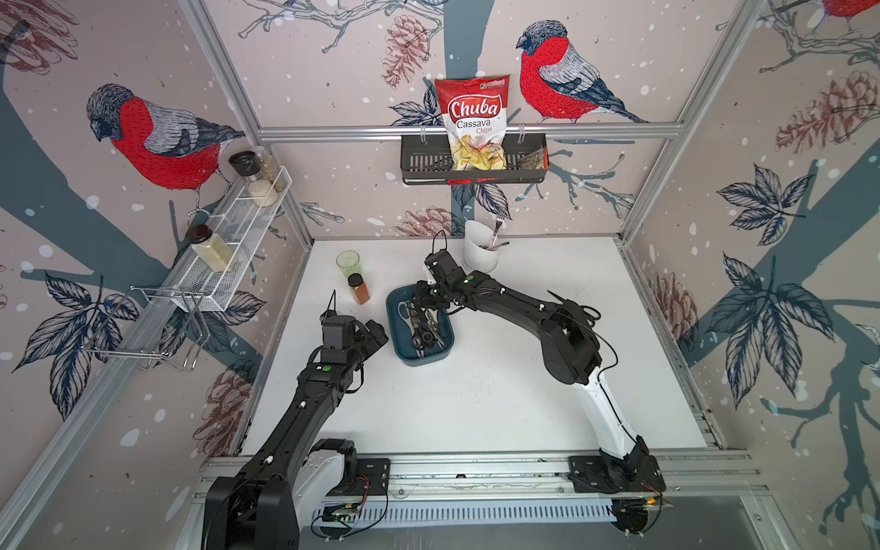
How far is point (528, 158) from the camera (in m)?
0.910
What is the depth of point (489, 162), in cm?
89.4
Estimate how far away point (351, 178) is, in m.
1.096
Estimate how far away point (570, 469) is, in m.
0.752
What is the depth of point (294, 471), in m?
0.458
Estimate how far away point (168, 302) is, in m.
0.630
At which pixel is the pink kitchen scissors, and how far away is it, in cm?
(405, 309), 101.7 cm
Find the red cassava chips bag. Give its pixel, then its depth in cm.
(474, 121), 83.3 cm
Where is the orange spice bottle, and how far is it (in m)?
(359, 288), 1.002 m
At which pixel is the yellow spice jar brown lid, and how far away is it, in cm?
(212, 249), 67.4 cm
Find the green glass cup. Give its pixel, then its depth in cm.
(349, 261), 111.6 cm
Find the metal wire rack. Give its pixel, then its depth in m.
(163, 328), 0.674 m
